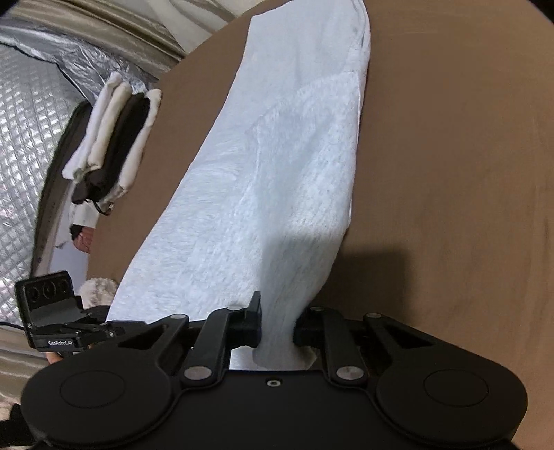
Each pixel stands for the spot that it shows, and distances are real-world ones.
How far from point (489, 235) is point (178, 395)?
19.6cm

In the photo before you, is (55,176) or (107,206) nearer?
(107,206)

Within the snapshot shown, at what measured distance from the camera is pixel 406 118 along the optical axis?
0.636 feet

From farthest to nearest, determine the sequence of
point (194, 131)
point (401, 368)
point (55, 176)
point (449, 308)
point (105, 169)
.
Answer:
point (55, 176)
point (105, 169)
point (194, 131)
point (449, 308)
point (401, 368)

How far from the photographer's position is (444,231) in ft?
0.52

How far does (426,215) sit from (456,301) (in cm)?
6.8

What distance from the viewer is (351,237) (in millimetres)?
210

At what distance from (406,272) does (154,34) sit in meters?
1.68

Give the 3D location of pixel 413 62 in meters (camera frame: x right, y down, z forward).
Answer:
(0.147, -0.186, 0.192)

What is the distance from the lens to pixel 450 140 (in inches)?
6.45

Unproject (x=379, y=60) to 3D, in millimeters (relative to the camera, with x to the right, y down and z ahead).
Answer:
(120, -202, 221)

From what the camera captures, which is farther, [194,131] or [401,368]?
[194,131]

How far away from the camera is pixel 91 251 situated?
83.0 centimetres

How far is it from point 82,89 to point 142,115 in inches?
35.69

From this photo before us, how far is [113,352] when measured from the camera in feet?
0.20

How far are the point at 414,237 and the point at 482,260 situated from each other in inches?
2.26

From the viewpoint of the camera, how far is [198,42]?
0.89 metres

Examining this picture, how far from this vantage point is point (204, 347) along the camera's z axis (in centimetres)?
7.1

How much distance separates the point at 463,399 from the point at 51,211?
1.64m

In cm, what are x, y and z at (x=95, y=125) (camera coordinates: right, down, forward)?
(-51.2, -33.8, 57.5)

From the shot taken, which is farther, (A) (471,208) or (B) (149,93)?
(B) (149,93)

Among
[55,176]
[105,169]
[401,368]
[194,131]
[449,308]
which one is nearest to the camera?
[401,368]

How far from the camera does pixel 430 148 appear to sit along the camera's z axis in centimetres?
17.6
